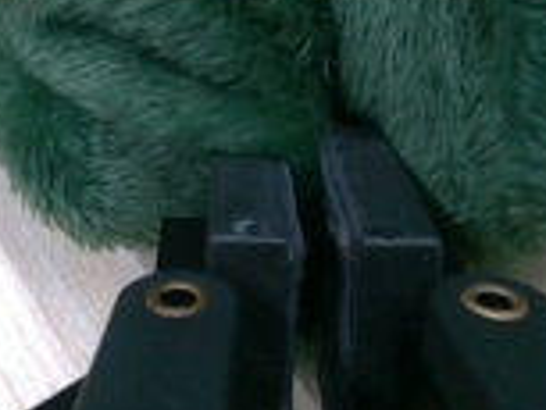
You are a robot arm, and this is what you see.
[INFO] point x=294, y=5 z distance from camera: 8 cm
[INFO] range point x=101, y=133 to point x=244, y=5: 2 cm
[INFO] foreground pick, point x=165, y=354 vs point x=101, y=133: point x=165, y=354
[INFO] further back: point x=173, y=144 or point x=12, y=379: point x=12, y=379
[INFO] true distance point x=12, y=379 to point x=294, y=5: 7 cm
